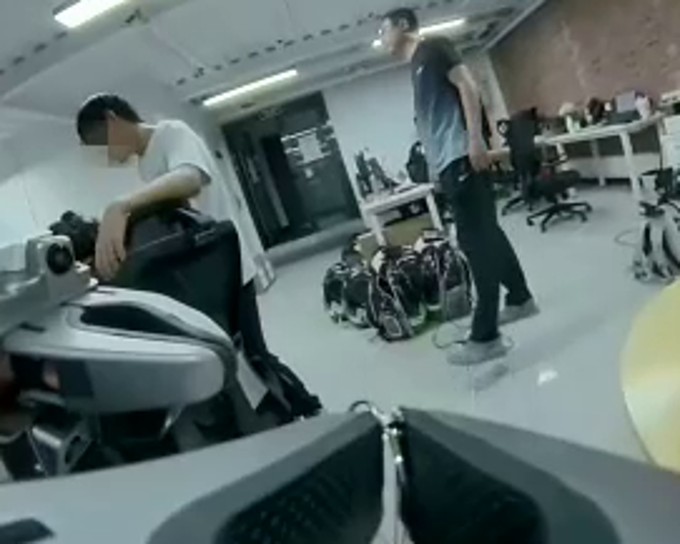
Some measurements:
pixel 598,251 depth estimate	7 ft
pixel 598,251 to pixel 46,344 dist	9 ft
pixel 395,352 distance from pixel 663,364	6 ft
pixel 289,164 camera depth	16 ft
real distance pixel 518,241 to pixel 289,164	10 ft
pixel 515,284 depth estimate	6 ft
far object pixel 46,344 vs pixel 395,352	pixel 395,352
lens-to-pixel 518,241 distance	10 ft
